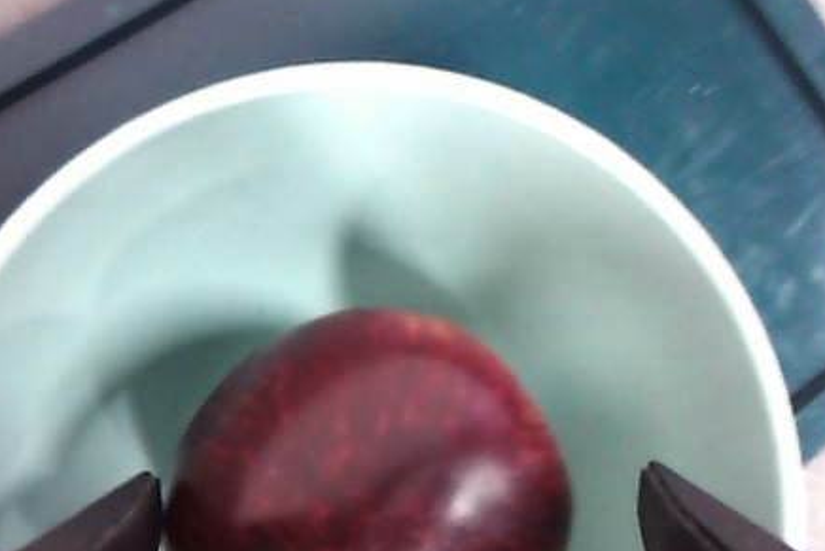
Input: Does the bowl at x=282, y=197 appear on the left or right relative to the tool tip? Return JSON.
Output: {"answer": "left"}
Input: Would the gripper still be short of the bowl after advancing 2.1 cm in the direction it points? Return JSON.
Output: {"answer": true}
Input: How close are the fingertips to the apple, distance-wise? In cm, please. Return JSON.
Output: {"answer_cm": 1.4}
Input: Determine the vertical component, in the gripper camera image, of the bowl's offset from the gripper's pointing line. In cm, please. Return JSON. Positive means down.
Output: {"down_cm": -3.3}
